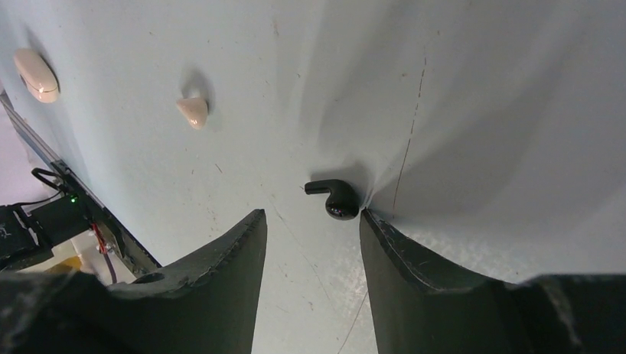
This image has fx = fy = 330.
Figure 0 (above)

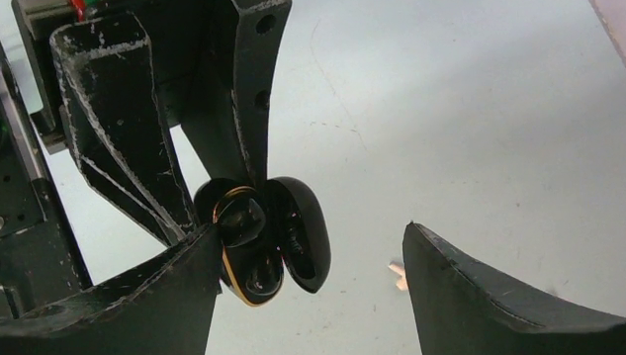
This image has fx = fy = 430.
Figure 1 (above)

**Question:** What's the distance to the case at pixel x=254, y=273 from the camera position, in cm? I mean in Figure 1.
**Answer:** about 16.8 centimetres

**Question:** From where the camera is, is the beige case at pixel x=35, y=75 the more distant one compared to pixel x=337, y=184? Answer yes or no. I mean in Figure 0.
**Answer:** yes

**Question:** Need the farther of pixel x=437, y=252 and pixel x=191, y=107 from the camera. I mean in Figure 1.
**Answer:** pixel x=191, y=107

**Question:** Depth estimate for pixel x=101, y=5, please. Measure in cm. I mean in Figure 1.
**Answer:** about 11.1 centimetres

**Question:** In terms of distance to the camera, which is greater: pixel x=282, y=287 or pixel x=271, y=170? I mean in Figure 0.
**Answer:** pixel x=282, y=287

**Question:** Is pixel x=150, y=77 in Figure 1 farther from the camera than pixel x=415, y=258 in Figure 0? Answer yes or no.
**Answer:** yes

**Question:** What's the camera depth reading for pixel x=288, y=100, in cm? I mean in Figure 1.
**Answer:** about 47.6 centimetres

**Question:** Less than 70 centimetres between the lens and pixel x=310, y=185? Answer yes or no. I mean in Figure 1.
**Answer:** yes

